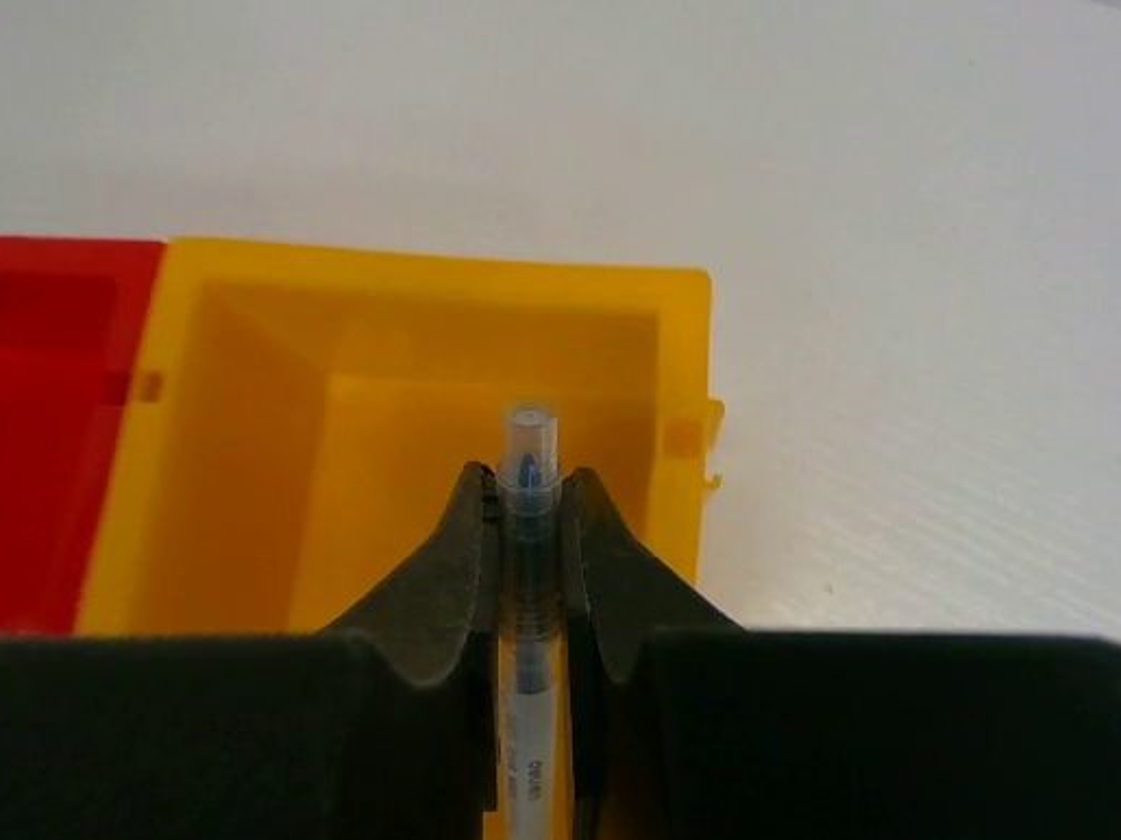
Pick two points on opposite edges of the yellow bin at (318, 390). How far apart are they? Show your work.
Physical size ≈ 11.5 cm
Opposite edges: (123, 435), (703, 472)
Apparent size = sqrt((703 - 123)^2 + (472 - 435)^2) = 581 px
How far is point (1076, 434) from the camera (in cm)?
22.0
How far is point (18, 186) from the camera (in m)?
0.29
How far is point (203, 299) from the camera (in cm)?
18.0
